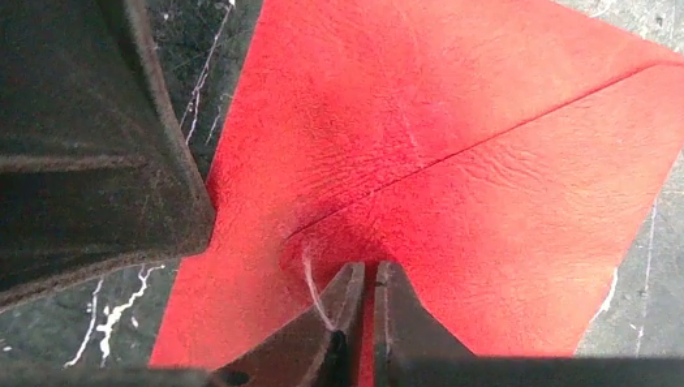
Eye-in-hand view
Q: Which one is less deep in the scene, the spot at (x=500, y=210) or the spot at (x=95, y=164)?
A: The spot at (x=95, y=164)
Q: What's the depth of the spot at (x=322, y=145) in this frame (mm)? No need to be exact.
A: 147 mm
Q: For the log: distance between the spot at (x=590, y=344) and the spot at (x=382, y=275) (mm)? No need to be exact.
A: 65 mm
Q: From the spot at (x=41, y=236), how far is the spot at (x=500, y=210) (mm)? No need to be exact.
A: 102 mm
Q: How far is the spot at (x=590, y=344) from me, looking through this camera (mm)? No need to be exact.
A: 148 mm
Q: depth from camera for the spot at (x=382, y=275)
Measure in mm. No need to be exact.
A: 133 mm
Q: distance from camera to the spot at (x=41, y=236) (mm)? No need to be exact.
A: 104 mm
